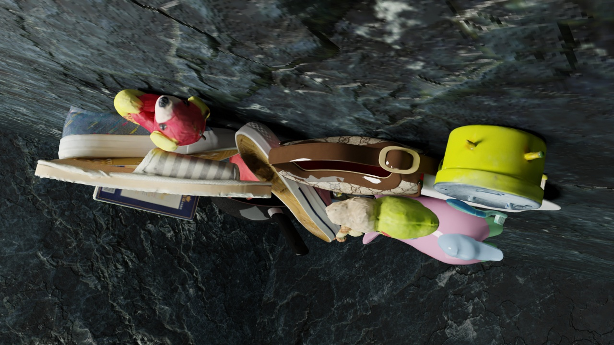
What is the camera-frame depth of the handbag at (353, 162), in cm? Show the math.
Edge pixels: (267, 158), (437, 170)
Actual size parallel to the image plane ~ 17.1 cm
Size in pixels = sqrt((437 - 267)**2 + (170 - 158)**2) = 170 px
Focal length ~ 440 px
Distance from the camera = focal length * actual size / size in pixels = 440 * 17.1 / 170 = 44.3 cm
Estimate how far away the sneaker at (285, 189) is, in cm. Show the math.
Edge pixels: (240, 127), (336, 232)
Actual size parallel to the image plane ~ 19.4 cm
Size in pixels = sqrt((336 - 240)**2 + (232 - 127)**2) = 142 px
Distance from the camera = focal length * actual size / size in pixels = 440 * 19.4 / 142 = 60.1 cm
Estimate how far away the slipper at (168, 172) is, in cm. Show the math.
Edge pixels: (37, 162), (270, 184)
Actual size parallel to the image plane ~ 28.2 cm
Size in pixels = sqrt((270 - 37)**2 + (184 - 162)**2) = 234 px
Distance from the camera = focal length * actual size / size in pixels = 440 * 28.2 / 234 = 53.0 cm
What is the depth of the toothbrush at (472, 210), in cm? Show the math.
Edge pixels: (445, 200), (505, 220)
Actual size parallel to the image plane ~ 8.0 cm
Size in pixels = sqrt((505 - 445)**2 + (220 - 200)**2) = 63 px
Distance from the camera = focal length * actual size / size in pixels = 440 * 8.0 / 63 = 55.9 cm
